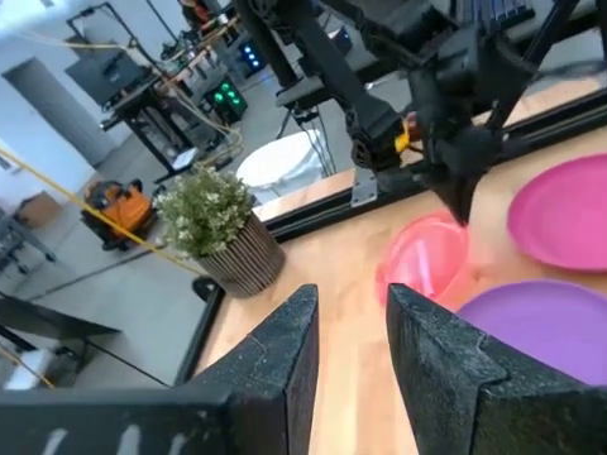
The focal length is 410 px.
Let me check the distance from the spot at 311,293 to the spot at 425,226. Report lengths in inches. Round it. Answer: Going straight from the spot at 311,293 to the spot at 425,226 covers 19 inches.
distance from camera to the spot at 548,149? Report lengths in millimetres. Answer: The spot at 548,149 lies at roughly 623 millimetres from the camera.
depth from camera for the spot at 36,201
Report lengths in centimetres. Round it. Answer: The camera sees the spot at 36,201 at a depth of 585 centimetres.
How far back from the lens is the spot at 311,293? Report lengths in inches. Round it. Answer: The spot at 311,293 is at a depth of 4 inches.
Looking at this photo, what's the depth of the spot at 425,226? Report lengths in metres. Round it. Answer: The depth of the spot at 425,226 is 0.55 metres.
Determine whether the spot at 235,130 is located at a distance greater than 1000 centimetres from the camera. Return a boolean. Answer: false
